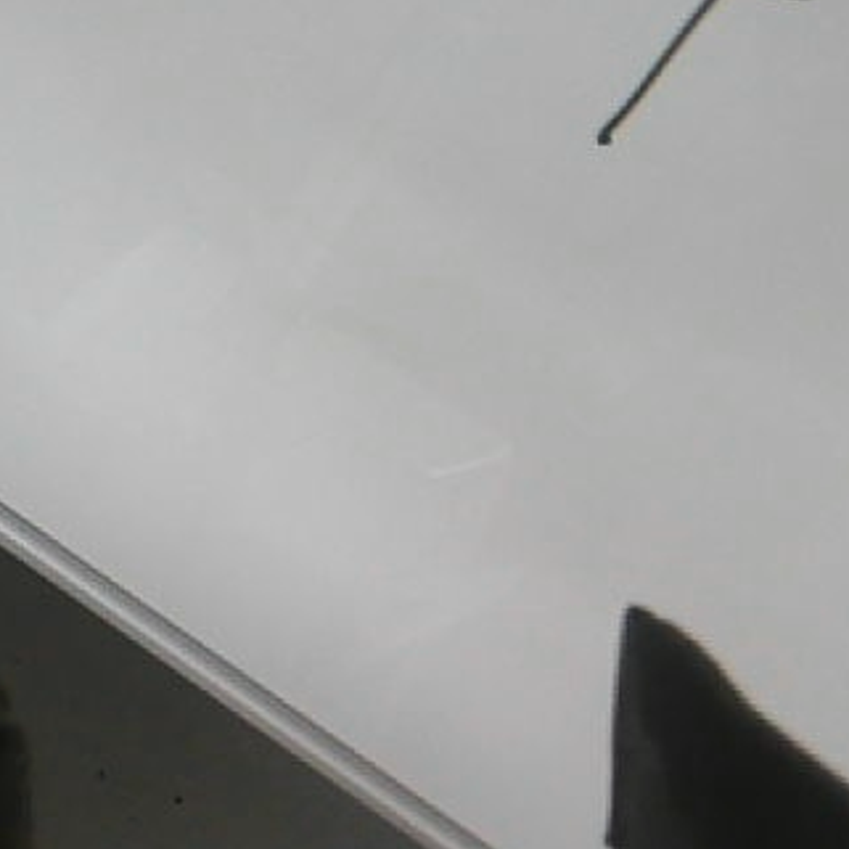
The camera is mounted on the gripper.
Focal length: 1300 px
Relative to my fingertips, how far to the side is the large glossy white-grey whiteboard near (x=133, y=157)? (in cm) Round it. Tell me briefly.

Something like 6 centimeters to the left.

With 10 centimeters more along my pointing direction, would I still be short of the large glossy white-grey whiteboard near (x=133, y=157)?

Yep

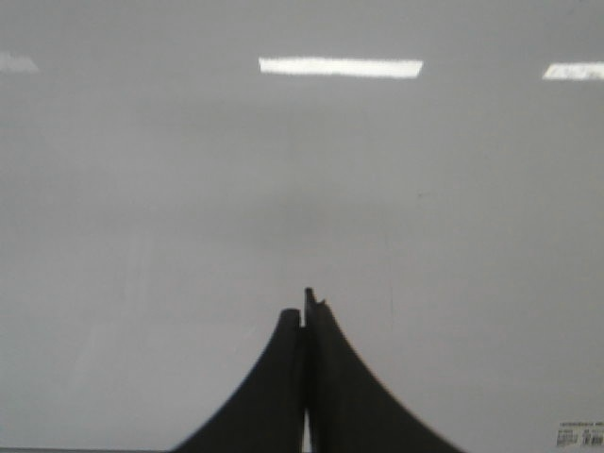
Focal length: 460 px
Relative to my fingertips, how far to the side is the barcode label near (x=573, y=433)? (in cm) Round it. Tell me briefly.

Something like 23 centimeters to the right.

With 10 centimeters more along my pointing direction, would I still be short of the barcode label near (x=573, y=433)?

Yep

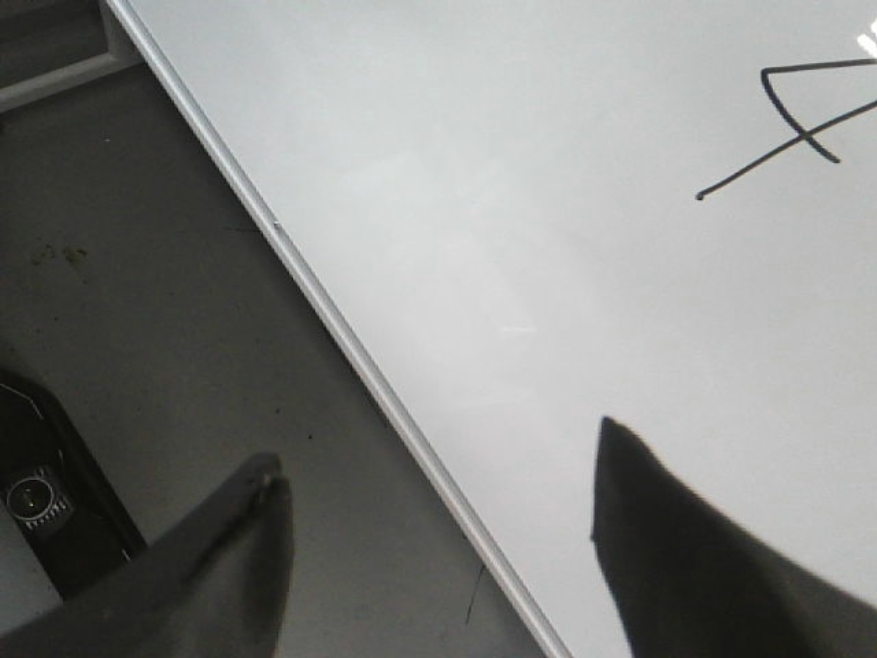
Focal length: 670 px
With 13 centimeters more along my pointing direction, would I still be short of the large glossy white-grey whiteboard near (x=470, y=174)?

Yep

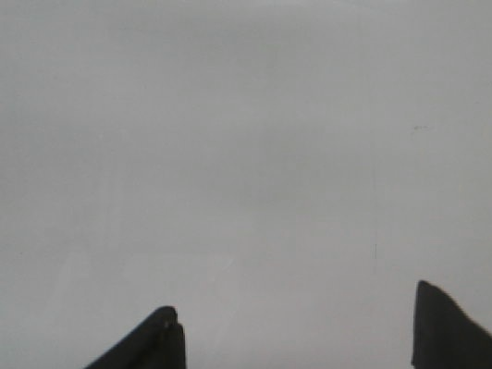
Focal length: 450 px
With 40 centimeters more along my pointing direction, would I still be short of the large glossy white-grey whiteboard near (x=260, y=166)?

Nope

